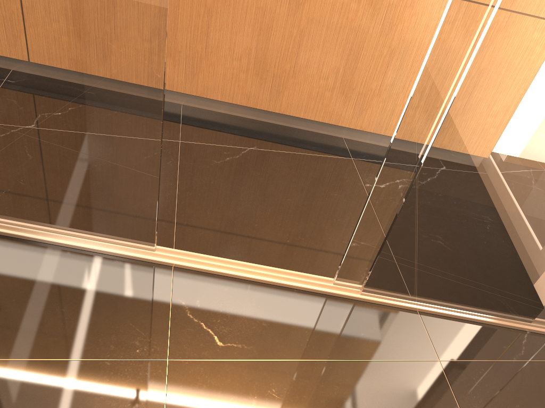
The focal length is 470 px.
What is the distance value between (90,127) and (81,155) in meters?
0.13

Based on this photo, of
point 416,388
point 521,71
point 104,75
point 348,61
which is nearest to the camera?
point 521,71

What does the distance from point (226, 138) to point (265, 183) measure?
1.44 ft

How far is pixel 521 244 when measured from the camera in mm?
1706

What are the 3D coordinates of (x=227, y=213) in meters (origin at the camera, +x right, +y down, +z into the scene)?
(-0.21, 0.04, 2.19)

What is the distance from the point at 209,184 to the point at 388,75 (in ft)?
3.87

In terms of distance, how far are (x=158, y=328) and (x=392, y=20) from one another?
6.23 ft

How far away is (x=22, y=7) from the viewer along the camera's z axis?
52.1 inches

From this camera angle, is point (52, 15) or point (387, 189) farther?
point (387, 189)

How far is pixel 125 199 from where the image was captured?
174 centimetres

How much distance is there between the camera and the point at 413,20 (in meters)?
2.44

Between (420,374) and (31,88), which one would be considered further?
(420,374)

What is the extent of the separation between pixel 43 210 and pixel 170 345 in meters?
0.72

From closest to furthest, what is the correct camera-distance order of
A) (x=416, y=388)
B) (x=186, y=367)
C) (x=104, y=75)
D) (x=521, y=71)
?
(x=521, y=71) < (x=104, y=75) < (x=186, y=367) < (x=416, y=388)

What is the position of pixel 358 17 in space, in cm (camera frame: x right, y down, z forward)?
(45, -97, 245)

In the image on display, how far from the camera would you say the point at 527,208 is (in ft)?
5.27

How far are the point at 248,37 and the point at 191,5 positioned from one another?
1.11 ft

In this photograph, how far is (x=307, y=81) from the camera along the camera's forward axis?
2.68 m

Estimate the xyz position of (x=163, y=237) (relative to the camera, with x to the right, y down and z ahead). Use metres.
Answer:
(-0.46, 0.14, 1.99)

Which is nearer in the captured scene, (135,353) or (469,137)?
(469,137)

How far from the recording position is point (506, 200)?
1.59 metres

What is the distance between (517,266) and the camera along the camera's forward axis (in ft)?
5.82

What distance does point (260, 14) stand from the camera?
8.10 ft
